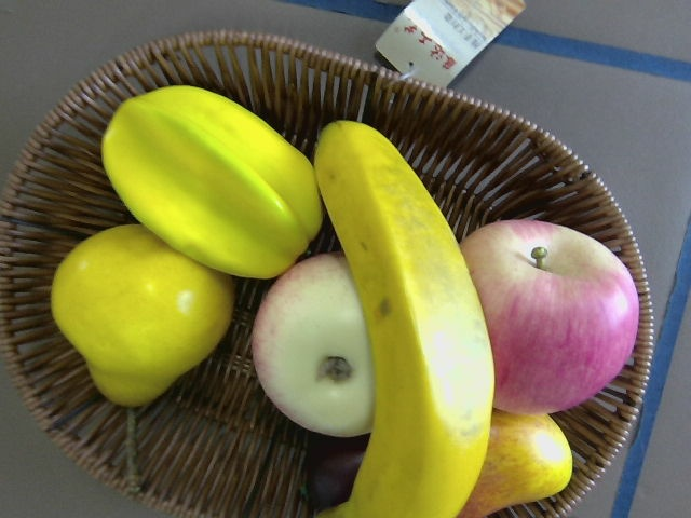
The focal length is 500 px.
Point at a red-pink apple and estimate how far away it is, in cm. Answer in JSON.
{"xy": [310, 342], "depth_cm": 19.5}
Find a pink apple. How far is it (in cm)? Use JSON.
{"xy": [563, 317], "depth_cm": 18.2}
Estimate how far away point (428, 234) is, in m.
0.189
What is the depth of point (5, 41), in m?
0.271
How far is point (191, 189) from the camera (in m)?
0.205
